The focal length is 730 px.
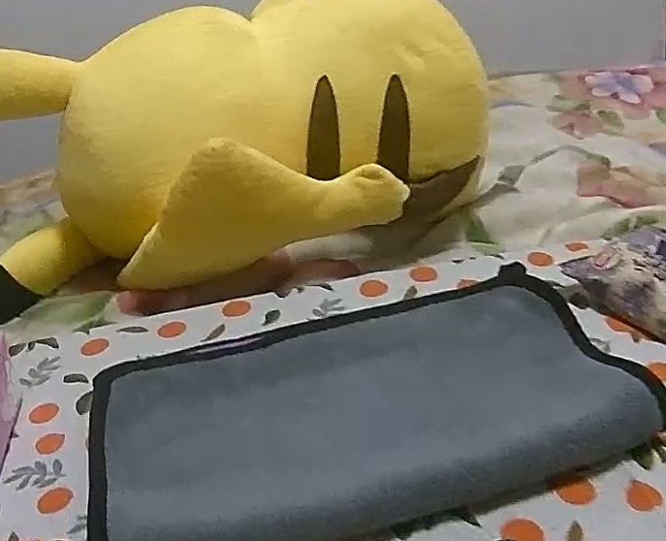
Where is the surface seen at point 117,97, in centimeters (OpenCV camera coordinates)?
(-17.3, -14.6, 56.3)

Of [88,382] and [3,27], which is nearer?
[88,382]

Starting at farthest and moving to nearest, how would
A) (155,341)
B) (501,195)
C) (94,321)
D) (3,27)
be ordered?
(3,27), (501,195), (94,321), (155,341)

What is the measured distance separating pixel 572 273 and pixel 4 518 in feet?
1.332

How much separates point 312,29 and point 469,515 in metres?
0.444

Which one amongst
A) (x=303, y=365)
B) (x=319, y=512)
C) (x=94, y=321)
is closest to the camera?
(x=319, y=512)

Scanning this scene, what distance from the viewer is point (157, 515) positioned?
12.41 inches

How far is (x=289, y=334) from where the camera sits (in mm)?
488

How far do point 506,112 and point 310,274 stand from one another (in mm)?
468

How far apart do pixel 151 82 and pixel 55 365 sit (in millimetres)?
241

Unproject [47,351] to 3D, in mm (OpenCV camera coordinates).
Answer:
(-214, 57, 508)

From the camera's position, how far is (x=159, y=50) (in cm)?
58.1

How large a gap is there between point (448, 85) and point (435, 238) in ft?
0.479

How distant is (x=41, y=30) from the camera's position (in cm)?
150.1

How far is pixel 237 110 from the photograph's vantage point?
578mm

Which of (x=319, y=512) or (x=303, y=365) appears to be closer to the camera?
(x=319, y=512)

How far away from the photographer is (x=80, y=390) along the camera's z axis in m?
0.459

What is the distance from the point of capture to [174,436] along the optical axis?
388 millimetres

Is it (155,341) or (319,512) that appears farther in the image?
(155,341)

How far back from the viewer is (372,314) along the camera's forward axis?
50.7cm

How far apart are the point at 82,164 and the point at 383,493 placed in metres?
0.389

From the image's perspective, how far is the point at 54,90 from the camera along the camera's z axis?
57.1cm

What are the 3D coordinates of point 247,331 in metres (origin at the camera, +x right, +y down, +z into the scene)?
(-0.060, 0.043, 0.507)
